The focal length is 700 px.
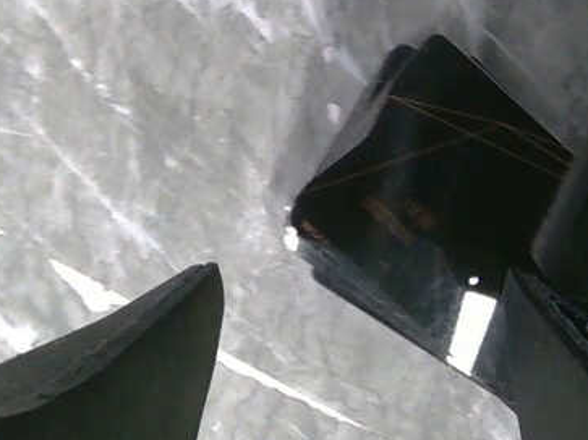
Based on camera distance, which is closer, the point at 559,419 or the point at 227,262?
the point at 559,419

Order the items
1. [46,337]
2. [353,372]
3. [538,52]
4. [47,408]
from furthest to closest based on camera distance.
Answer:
[46,337] > [353,372] > [538,52] > [47,408]

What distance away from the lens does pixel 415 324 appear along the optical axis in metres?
0.164

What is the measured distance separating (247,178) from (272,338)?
45 millimetres

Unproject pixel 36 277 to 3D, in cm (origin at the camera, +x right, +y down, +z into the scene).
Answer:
(-7.6, 1.7, 22.1)

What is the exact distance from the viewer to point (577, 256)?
0.109 metres

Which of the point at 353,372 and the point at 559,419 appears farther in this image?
the point at 353,372

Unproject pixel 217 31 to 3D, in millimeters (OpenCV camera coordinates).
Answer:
(-17, -44, 166)

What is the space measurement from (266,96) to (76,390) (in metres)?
0.096

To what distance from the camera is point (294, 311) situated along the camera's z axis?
0.185 meters

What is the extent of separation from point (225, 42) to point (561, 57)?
0.077m

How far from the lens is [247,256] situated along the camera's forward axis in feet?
0.608

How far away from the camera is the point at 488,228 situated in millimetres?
146

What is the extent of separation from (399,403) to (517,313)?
0.196 feet

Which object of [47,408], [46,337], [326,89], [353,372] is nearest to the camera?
[47,408]

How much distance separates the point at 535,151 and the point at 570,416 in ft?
0.201

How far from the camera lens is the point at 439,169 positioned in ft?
0.481

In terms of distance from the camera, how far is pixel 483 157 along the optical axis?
0.142 meters

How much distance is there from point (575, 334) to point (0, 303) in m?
0.187

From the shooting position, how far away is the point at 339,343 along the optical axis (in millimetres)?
183

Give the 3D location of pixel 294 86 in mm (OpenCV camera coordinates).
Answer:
(1, -31, 163)

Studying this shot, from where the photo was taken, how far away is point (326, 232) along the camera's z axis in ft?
0.538

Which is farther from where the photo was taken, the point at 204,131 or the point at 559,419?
the point at 204,131
